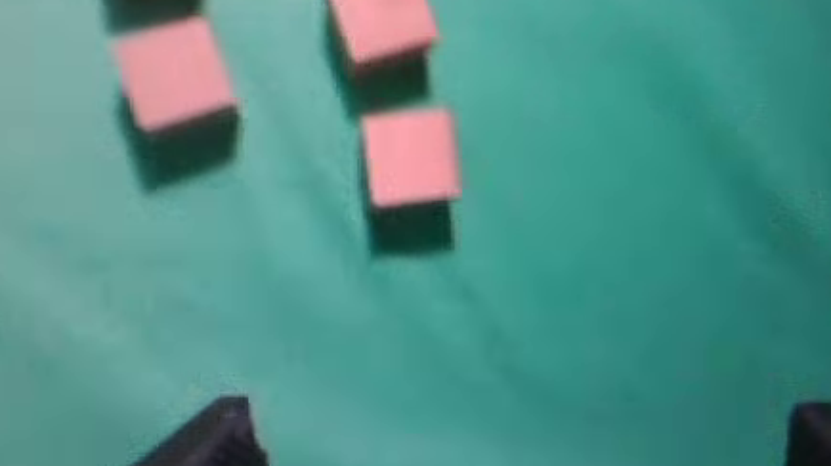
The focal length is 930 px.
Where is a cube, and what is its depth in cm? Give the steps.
Location: (176, 73)
Edge pixels: (122, 92), (225, 62)
Size in pixels = sqrt((225 - 122)^2 + (92 - 62)^2) = 107 px
Physical size: about 3.3 cm
Distance from the camera = focal length * physical size / size in pixels = 930 * 3.3 / 107 = 28.7 cm
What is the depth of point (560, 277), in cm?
34.9
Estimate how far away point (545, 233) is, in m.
0.350
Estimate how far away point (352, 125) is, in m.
0.340
